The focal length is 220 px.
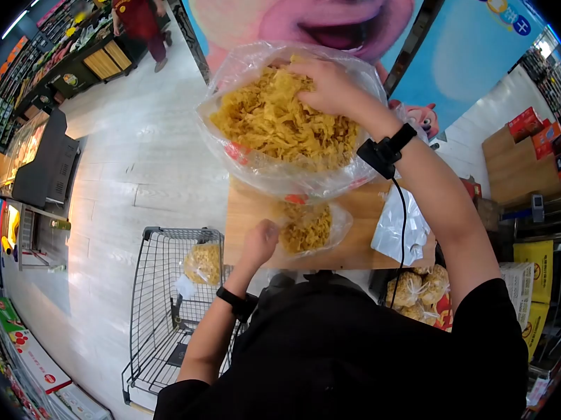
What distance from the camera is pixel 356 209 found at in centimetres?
72.9

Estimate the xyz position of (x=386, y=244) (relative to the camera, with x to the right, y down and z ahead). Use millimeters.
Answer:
(376, 124, 694)

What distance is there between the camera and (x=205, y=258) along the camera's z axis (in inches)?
34.32

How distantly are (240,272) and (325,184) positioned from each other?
24.3 cm

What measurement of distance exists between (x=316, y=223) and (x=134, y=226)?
5.181 feet

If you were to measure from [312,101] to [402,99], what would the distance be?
43.6 centimetres

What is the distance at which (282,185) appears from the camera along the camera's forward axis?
0.350 metres

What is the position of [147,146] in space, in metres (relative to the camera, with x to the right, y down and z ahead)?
(-1.226, -0.595, 1.661)

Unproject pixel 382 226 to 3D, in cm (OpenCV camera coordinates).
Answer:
(36.2, 5.9, 70.4)

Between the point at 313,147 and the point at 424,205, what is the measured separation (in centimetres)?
22.6

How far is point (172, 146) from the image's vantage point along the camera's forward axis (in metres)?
1.598

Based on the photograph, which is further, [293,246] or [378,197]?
[378,197]

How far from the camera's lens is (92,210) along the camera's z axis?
161.4 cm

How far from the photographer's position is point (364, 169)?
1.198 ft

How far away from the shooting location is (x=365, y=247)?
2.348 ft

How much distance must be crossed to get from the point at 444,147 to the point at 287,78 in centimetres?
234.0

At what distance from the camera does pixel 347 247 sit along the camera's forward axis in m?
0.723

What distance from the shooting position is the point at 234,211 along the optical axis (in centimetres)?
72.2

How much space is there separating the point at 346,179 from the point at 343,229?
0.751 ft
